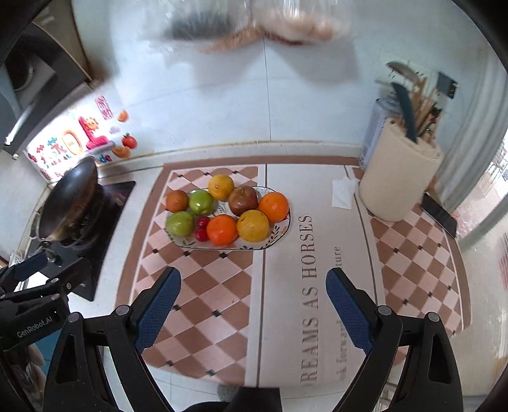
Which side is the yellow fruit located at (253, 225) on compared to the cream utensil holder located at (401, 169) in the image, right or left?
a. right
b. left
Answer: b
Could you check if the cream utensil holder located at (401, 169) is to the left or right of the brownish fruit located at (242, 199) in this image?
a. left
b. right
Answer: b
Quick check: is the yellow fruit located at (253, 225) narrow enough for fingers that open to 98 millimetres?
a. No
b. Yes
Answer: b
